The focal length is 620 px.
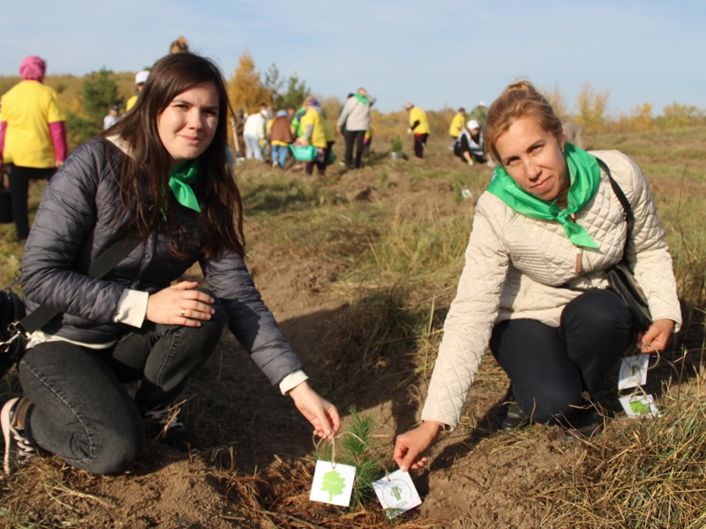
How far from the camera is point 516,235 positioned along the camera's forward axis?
7.18 ft

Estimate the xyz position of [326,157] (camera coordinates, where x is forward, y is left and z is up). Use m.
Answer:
(11.73, 0.49, 2.03)

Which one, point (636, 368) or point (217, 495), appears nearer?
point (217, 495)

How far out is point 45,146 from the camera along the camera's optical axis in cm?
542

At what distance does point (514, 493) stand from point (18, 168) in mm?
5155

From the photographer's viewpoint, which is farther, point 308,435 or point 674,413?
point 308,435

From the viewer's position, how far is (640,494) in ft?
5.93

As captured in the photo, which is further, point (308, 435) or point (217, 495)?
point (308, 435)

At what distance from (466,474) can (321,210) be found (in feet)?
13.7

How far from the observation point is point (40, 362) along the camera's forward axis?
2030mm

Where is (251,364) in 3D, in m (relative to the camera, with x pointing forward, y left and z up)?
(3.35, 0.55, -0.54)

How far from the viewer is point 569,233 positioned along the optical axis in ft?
7.13

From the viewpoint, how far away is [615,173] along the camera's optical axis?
226 centimetres

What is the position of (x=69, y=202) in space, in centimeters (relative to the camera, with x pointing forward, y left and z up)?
(200, 92, 20)

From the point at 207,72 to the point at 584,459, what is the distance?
1769 mm

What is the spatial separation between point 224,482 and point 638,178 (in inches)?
71.4

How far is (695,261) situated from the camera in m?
3.16

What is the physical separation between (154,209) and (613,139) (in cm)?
1786

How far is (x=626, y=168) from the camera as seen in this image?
2.26 m

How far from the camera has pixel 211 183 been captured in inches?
89.9

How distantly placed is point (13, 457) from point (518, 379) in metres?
1.80
